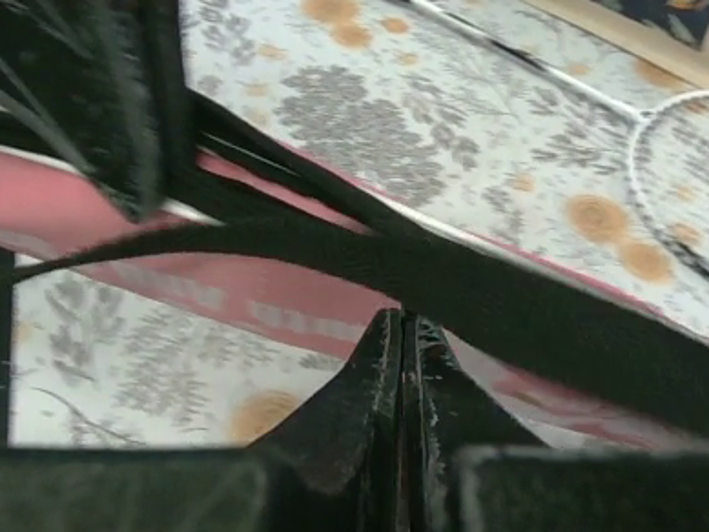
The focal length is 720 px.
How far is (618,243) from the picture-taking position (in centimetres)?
42.4

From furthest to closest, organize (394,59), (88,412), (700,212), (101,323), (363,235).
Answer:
(394,59) → (700,212) → (101,323) → (88,412) → (363,235)

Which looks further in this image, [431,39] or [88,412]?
[431,39]

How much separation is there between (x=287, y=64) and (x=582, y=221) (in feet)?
0.790

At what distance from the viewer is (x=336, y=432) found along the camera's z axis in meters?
0.085

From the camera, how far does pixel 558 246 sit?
16.55 inches

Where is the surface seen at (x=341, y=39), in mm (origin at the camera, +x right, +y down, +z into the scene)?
(-9, -174, 544)

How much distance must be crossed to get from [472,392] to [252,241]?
7.5 cm

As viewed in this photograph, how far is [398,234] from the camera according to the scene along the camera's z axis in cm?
15.3

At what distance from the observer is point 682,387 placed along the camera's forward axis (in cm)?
13.9

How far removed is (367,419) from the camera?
0.292ft

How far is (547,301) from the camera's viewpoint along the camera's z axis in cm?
14.3

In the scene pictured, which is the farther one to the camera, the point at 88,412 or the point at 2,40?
the point at 88,412

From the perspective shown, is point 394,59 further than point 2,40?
Yes

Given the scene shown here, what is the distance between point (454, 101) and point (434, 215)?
0.373 ft

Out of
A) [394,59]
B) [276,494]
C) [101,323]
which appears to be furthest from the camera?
[394,59]

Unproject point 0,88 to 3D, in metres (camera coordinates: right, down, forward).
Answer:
(-0.076, -0.038, 0.157)

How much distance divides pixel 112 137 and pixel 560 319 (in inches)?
3.98

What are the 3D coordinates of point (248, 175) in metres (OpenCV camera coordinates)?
(-0.024, -0.021, 0.164)

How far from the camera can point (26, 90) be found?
0.515 feet

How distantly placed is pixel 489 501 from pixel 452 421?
56 mm

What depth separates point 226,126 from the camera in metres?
0.165

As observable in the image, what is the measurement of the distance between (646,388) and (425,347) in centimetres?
5.4
